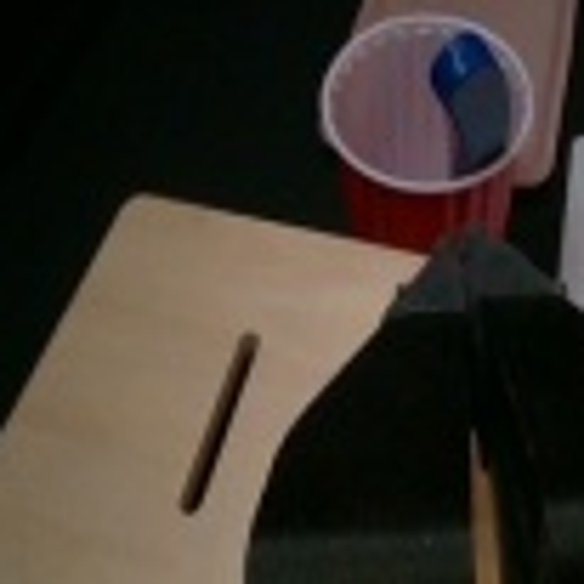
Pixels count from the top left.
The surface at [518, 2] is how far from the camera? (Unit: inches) about 23.9in
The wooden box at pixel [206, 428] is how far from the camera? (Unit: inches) about 12.6in
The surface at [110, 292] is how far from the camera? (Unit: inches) about 14.0in
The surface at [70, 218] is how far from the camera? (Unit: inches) about 21.4in
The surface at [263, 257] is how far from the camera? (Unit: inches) about 14.0in
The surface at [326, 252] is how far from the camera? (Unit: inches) about 13.9in
